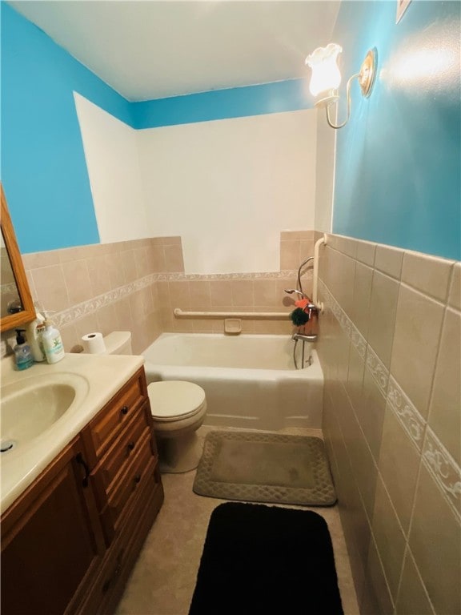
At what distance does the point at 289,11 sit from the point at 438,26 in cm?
126

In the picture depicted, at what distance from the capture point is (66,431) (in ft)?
2.44

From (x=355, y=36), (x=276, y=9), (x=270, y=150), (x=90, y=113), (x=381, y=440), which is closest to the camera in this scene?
(x=381, y=440)

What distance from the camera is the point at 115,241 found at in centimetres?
190

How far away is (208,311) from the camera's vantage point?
8.14ft

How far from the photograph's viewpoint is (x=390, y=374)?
0.71 meters

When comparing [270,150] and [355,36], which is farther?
[270,150]

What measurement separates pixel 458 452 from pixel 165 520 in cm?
138

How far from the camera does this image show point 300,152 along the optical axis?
6.64 ft

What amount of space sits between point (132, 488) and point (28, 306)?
34.9 inches

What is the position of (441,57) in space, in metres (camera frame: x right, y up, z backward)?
(0.40, 0.48, -0.50)

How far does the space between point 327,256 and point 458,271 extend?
3.83 feet

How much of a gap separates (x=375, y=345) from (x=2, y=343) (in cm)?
142

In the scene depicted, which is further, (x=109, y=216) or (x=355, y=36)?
(x=109, y=216)

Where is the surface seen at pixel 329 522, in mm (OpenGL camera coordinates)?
(475, -1032, -1255)

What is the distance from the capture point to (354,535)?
1045 mm

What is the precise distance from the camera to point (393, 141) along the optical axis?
72 cm

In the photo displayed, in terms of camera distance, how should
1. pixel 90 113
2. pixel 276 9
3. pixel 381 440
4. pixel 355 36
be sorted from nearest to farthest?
pixel 381 440 < pixel 355 36 < pixel 276 9 < pixel 90 113

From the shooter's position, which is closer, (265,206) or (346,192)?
(346,192)

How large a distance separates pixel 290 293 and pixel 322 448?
3.94ft

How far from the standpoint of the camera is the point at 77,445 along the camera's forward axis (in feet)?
2.58

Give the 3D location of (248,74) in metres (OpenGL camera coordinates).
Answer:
(0.13, 1.63, -1.83)

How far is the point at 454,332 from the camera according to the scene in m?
0.46
